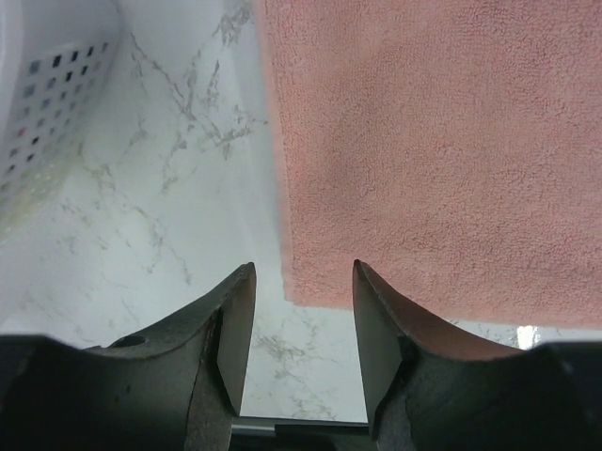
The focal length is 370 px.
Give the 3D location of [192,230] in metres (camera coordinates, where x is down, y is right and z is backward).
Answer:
(0.002, -0.077, -0.250)

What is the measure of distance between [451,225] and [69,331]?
1.087 feet

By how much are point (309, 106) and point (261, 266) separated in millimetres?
109

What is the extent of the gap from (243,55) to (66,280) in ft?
0.78

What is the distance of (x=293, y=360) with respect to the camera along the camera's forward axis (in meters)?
0.28

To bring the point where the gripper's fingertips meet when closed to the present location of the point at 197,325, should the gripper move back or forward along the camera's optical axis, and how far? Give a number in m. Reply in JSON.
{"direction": "back", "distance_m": 0.064}

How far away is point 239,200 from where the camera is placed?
0.23 meters

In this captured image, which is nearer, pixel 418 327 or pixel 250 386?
pixel 418 327

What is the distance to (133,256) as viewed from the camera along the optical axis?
27.1cm

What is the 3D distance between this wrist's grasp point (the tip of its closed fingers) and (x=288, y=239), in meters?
0.09

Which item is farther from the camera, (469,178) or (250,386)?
(250,386)

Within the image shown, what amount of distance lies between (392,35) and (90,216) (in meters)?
0.23

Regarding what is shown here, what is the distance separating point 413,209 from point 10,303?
35.8 centimetres

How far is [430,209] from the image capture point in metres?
0.20

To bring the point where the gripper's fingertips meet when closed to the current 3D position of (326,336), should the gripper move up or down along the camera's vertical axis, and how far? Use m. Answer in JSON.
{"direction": "down", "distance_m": 0.059}

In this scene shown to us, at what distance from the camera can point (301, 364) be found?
0.909 feet

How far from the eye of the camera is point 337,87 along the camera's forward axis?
189 millimetres

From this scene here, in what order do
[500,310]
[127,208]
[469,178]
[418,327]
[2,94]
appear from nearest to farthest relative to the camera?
1. [418,327]
2. [2,94]
3. [469,178]
4. [500,310]
5. [127,208]

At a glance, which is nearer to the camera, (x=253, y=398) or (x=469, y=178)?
(x=469, y=178)

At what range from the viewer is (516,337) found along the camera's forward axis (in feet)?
0.74

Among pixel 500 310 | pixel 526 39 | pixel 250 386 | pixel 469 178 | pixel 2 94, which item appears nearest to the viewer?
pixel 2 94

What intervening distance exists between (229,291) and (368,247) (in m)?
0.12

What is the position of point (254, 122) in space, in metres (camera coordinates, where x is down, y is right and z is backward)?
(-0.059, -0.029, -0.208)

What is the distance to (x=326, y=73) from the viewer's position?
0.616ft

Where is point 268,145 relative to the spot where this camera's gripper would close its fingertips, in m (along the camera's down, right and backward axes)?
(-0.066, -0.020, -0.063)

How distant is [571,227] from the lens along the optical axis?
0.19 m

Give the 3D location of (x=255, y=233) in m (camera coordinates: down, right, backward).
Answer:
(0.004, -0.033, -0.239)
